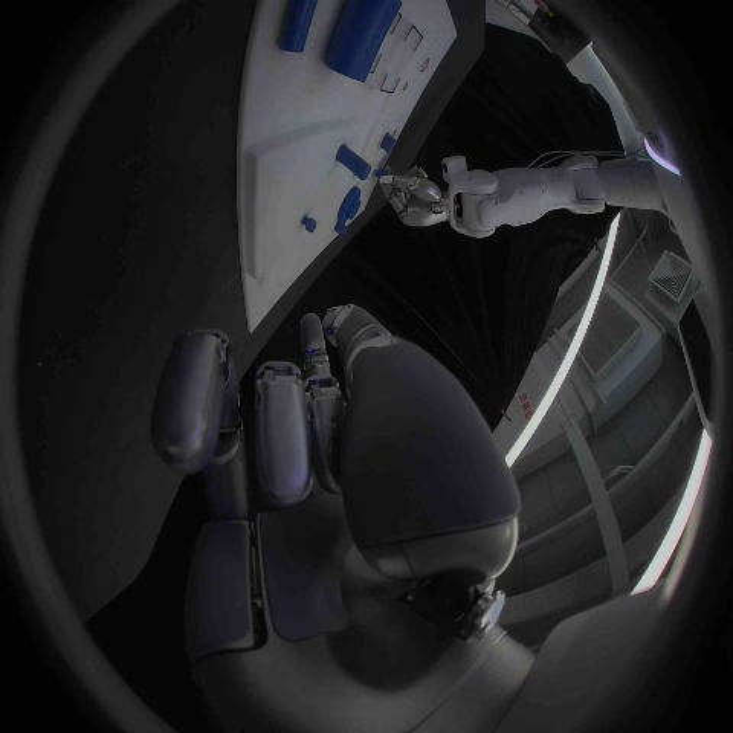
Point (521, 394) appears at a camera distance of 239.9 cm.
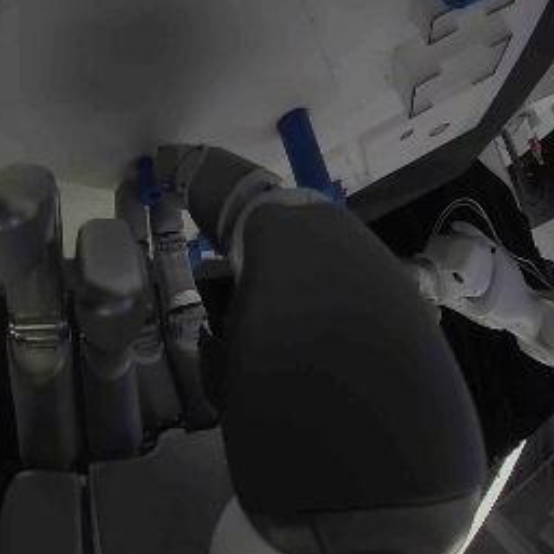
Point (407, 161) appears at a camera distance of 32.7 cm.
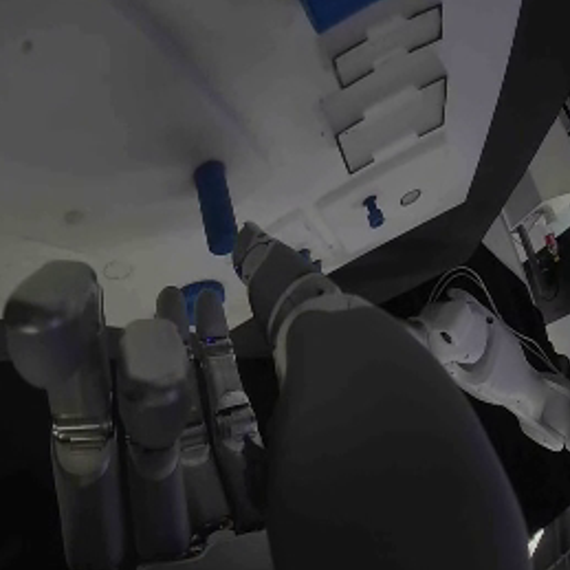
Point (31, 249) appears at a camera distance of 12.6 cm.
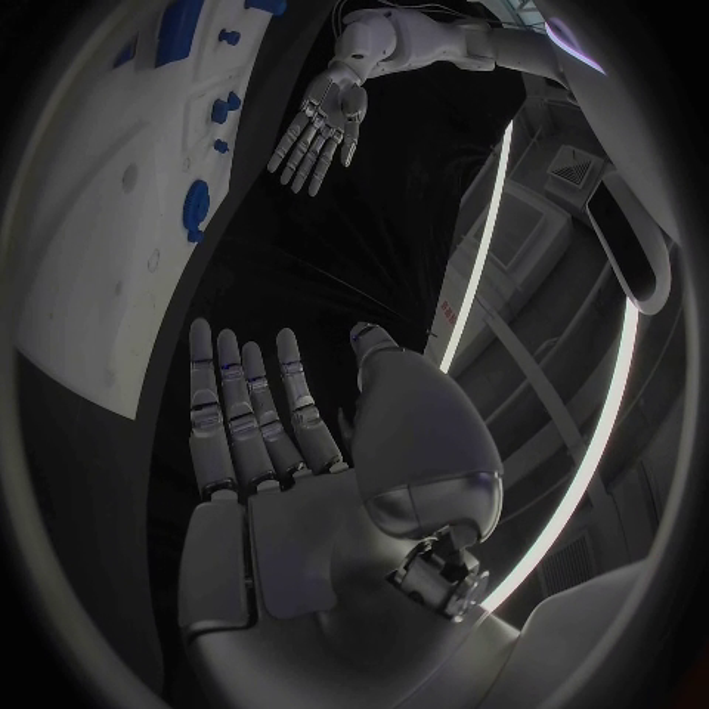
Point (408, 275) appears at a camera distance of 105.5 cm.
